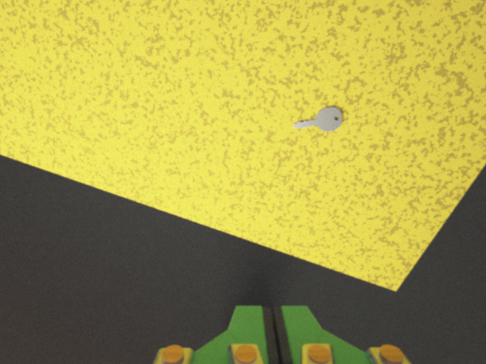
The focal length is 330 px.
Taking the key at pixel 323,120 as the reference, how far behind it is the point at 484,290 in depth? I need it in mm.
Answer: 1012 millimetres
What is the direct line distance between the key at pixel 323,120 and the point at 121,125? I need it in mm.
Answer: 212 millimetres
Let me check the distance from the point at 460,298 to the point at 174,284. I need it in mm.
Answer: 1248 millimetres
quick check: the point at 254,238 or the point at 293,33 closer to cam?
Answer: the point at 293,33
